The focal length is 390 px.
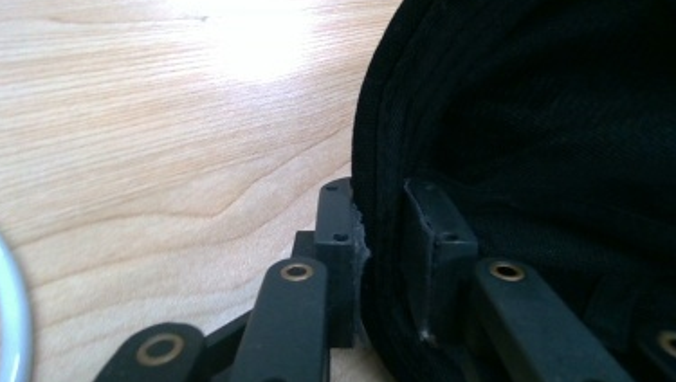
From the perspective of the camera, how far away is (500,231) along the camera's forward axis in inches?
4.40

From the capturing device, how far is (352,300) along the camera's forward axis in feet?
0.255

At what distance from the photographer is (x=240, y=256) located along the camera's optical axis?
115mm

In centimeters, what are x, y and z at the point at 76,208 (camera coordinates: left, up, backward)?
(7.6, -0.5, -11.3)

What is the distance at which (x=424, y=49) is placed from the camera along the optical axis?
0.269ft

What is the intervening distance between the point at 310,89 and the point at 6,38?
0.113 meters

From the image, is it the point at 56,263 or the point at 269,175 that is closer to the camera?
the point at 56,263

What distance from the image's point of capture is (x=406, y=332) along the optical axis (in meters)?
0.088

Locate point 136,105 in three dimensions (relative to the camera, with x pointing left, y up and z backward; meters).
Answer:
(0.072, 0.030, -0.138)

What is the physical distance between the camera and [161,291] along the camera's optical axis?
4.13 inches

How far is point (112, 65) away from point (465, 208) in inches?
5.40

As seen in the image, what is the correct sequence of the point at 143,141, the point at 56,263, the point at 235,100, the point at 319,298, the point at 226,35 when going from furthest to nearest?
the point at 226,35 → the point at 235,100 → the point at 143,141 → the point at 56,263 → the point at 319,298

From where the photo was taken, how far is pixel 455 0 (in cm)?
7.8

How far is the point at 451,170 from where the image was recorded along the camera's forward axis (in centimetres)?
12.4

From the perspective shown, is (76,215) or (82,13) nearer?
(76,215)

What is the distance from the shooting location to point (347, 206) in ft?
0.293

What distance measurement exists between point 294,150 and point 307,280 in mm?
82

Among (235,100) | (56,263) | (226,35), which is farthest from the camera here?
(226,35)

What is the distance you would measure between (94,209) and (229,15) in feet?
0.366

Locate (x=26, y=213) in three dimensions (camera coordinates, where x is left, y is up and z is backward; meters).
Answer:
(0.087, -0.006, -0.108)

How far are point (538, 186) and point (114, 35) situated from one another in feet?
0.542

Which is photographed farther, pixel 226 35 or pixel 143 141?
pixel 226 35
